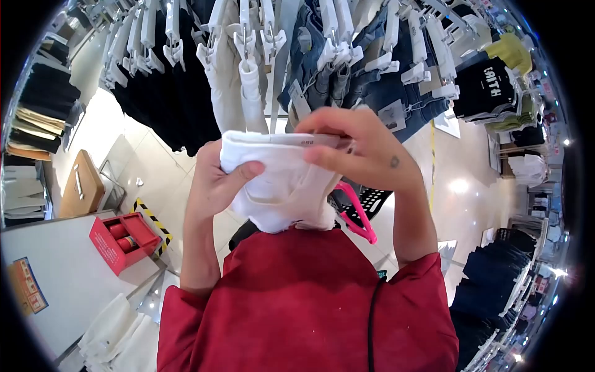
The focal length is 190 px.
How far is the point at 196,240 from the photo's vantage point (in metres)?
0.235

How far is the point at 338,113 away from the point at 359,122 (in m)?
0.020

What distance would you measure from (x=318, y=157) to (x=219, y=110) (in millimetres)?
219

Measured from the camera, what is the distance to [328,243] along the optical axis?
413 mm

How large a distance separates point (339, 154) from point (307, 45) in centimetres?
26.3

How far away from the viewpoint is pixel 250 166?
7.26 inches

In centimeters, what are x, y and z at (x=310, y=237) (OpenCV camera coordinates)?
(5.6, 11.3, 44.6)

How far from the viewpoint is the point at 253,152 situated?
0.555 feet

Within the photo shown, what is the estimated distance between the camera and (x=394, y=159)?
0.509 feet

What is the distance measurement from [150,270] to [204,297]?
4.867 feet

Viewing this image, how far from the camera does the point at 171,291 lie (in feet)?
0.848

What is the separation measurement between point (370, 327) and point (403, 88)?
0.496 meters

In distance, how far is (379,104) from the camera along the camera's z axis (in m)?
0.460

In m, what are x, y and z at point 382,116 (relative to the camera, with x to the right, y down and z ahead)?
(0.262, -0.200, 0.446)

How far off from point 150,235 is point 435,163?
2882 millimetres

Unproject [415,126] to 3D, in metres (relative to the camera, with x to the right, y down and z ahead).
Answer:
(0.292, -0.144, 0.343)

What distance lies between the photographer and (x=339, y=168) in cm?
16.8

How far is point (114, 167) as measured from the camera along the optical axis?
127.1cm
